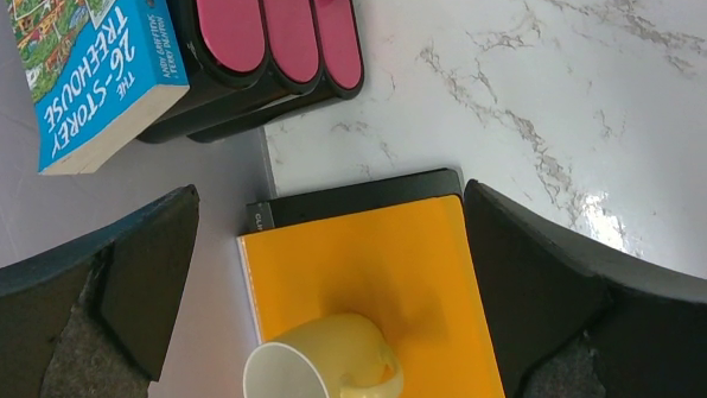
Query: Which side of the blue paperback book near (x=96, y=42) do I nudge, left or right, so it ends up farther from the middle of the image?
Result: right
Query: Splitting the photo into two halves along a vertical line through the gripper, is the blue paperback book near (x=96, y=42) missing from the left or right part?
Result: right
